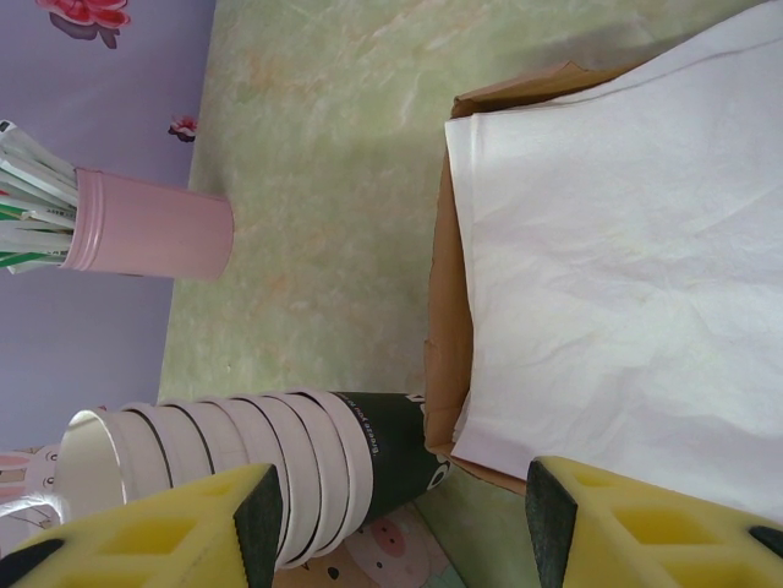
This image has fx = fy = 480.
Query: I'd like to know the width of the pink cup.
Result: 9.7 cm
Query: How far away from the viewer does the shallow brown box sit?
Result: 27.7 cm
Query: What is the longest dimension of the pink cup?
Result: 15.3 cm
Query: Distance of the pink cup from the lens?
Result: 47.6 cm
